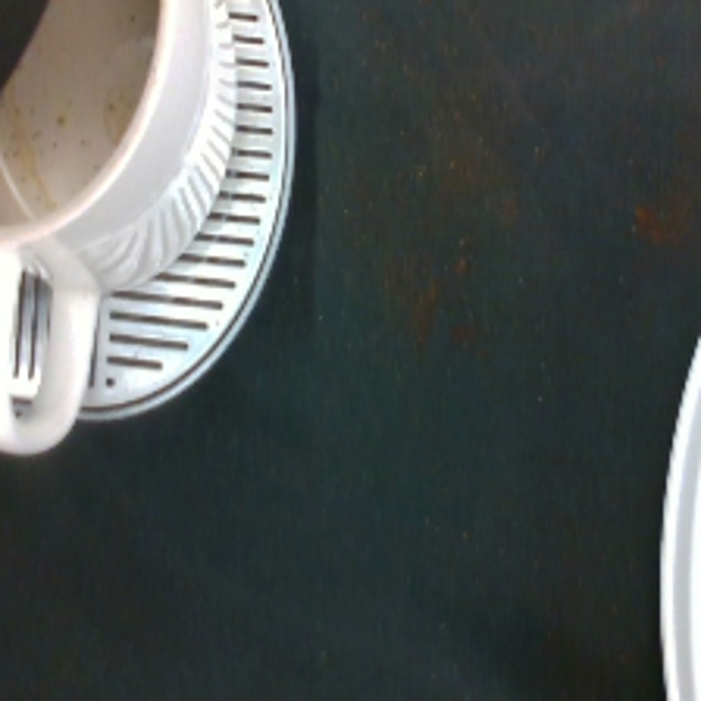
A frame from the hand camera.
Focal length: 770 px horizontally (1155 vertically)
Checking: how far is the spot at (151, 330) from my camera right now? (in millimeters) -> About 293 millimetres.
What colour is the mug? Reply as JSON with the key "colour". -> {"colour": "white"}
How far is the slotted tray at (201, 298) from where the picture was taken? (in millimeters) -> About 293 millimetres.
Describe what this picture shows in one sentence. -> A white mug with brownish specks inside sits on a round, slotted, light-coloured tray on a dark surface, with the edge of another white object at the right.
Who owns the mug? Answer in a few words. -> Can't tell from the photo.
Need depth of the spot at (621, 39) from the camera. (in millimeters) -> About 323 millimetres.
